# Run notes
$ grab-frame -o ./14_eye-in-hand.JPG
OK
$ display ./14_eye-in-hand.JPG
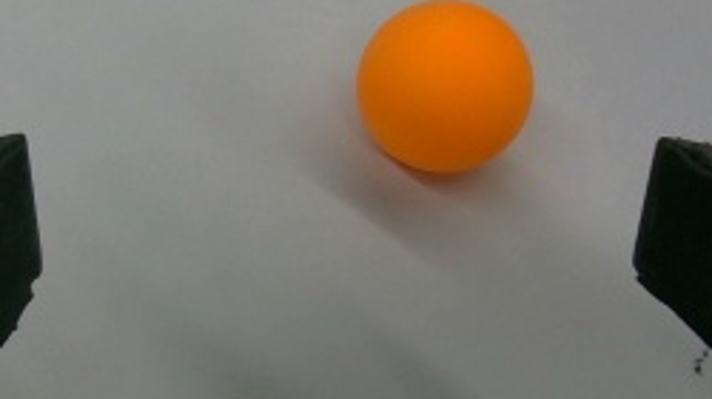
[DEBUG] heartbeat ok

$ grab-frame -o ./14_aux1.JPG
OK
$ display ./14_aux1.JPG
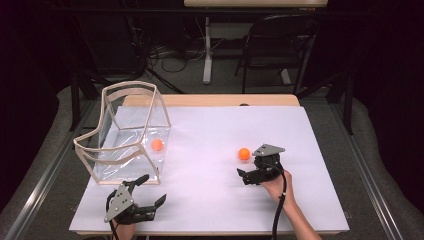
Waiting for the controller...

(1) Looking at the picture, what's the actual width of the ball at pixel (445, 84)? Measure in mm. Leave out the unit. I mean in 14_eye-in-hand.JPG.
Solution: 39
